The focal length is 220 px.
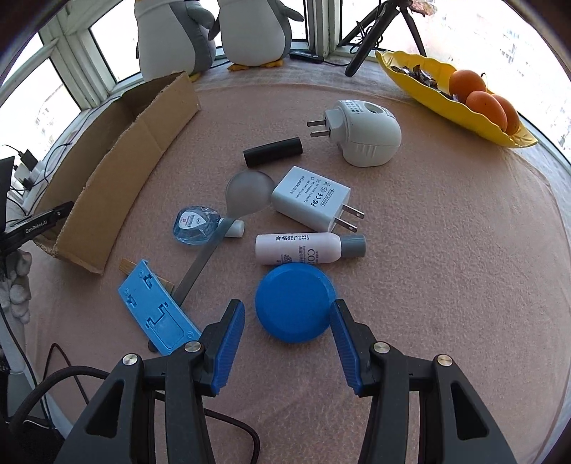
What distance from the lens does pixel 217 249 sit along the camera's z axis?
0.162m

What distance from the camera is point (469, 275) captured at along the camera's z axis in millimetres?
134

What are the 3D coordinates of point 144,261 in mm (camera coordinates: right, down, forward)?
(-107, 10, 141)

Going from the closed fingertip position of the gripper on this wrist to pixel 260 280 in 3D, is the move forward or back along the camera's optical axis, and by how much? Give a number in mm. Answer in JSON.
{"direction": "forward", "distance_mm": 21}

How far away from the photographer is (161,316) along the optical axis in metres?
0.134

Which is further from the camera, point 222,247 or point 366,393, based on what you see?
point 222,247

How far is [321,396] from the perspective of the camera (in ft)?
0.381

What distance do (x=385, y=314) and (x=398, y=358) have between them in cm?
7.2

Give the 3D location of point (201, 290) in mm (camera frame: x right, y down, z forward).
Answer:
(-62, 31, 151)

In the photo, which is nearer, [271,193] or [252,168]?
[271,193]

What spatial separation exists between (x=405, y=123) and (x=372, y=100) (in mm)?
57

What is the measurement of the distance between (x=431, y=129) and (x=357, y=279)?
22.3 cm

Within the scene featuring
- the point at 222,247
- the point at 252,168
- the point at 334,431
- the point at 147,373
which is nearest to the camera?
the point at 147,373

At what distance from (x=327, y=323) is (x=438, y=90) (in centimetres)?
36.2

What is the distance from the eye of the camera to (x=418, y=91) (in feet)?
0.602

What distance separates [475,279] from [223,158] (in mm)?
257

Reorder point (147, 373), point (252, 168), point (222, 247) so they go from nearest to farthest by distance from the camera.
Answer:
1. point (147, 373)
2. point (222, 247)
3. point (252, 168)

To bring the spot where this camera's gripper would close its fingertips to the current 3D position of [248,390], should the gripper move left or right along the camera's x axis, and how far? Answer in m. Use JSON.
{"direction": "left", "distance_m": 0.026}

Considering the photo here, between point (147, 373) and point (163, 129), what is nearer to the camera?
point (147, 373)

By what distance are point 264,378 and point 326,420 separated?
0.168ft

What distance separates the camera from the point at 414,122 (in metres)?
0.207

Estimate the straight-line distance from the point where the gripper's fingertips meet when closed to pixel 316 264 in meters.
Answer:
0.038

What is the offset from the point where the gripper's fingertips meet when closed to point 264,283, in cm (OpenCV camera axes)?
(-1.5, -1.5, 0.6)

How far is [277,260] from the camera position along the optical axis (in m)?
0.140

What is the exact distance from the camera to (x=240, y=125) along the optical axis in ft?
0.723

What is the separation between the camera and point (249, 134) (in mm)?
211

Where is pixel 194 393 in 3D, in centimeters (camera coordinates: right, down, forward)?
(-2.9, 4.5, 5.3)
